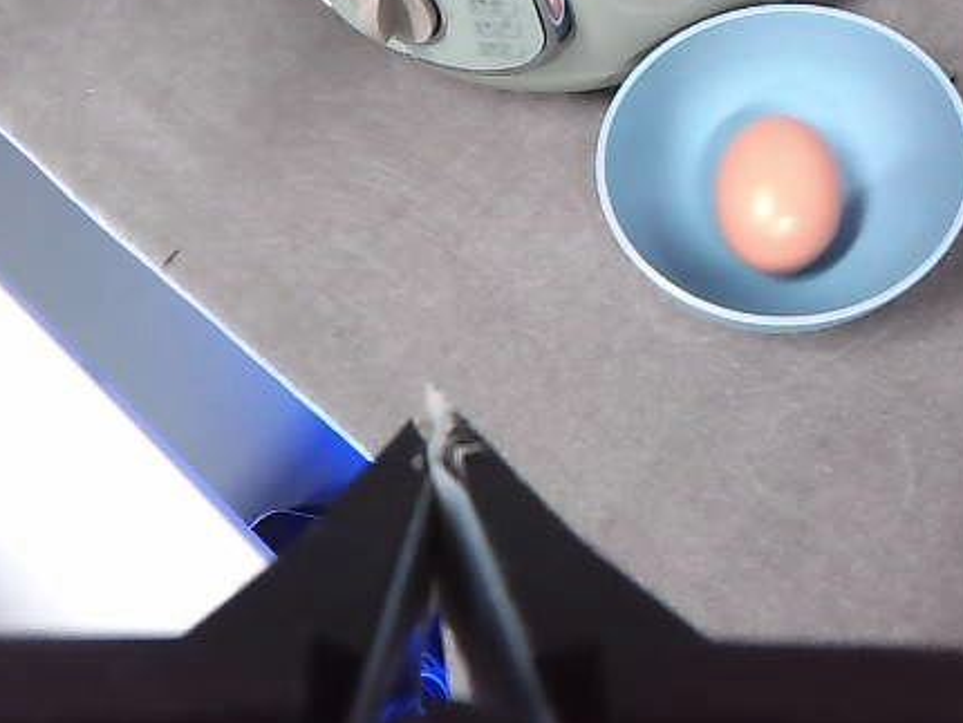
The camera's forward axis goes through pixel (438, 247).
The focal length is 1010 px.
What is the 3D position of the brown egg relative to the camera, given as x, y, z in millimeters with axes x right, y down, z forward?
(116, -23, 349)
